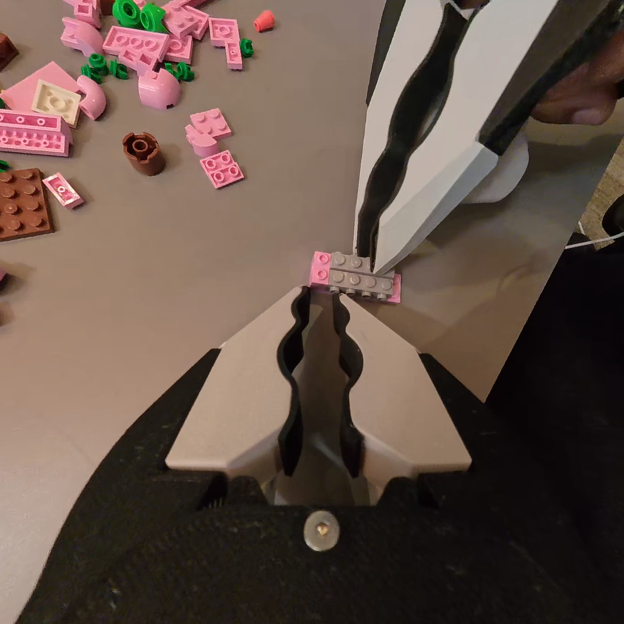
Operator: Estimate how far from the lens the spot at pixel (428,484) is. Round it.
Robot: 6 centimeters.
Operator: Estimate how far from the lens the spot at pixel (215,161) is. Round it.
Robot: 16 centimeters.
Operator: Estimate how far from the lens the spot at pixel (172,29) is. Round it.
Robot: 17 centimeters.
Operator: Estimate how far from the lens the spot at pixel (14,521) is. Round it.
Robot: 12 centimeters.
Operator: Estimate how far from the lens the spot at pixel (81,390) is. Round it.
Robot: 13 centimeters.
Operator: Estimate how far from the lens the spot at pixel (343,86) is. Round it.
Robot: 19 centimeters.
